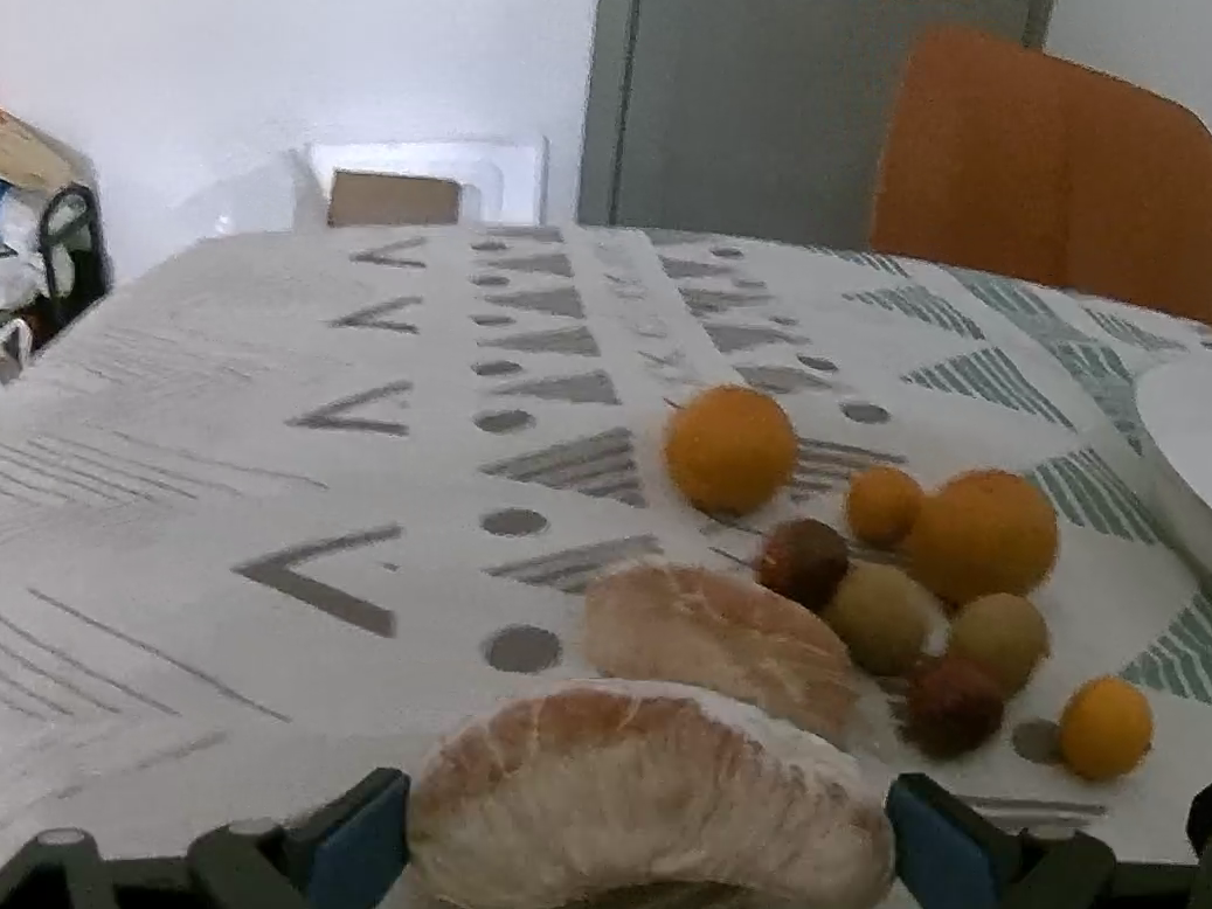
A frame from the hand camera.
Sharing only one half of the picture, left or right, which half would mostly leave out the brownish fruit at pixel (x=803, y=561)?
Left.

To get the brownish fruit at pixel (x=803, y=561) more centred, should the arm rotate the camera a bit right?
Yes.

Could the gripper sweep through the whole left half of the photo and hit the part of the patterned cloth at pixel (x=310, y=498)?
Yes.

